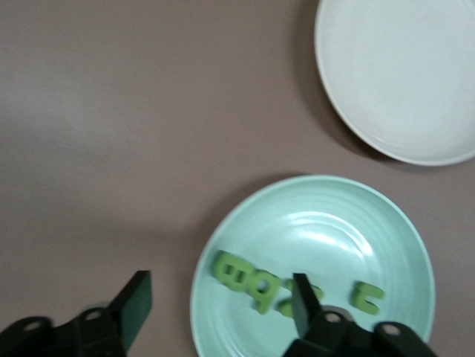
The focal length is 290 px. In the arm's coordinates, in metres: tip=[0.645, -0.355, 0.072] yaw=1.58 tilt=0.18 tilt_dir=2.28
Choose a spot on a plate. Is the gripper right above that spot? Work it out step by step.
Plate: at (334, 223)
Spot straight below the gripper: (216, 264)
Offset right in the picture ≈ 0.101 m
Offset up in the picture ≈ 0.027 m
Picture right, in the arm's axes = (cos(yaw), sin(yaw)) = (cos(1.58), sin(1.58)) = (-0.009, 1.000)
Picture up, in the arm's axes = (-sin(yaw), cos(yaw)) = (-1.000, -0.009)
Move = offset right × picture right + offset up × picture up = 0.101 × (-0.009, 1.000) + 0.027 × (-1.000, -0.009) = (-0.028, 0.101) m
Goal = tip + move = (0.645, -0.355) + (-0.028, 0.101) = (0.617, -0.254) m
Length of the move = √((-0.028)² + 0.101²) = 0.105 m
Lined up (within 0.02 m)? 0.105 ≥ 0.02, so no
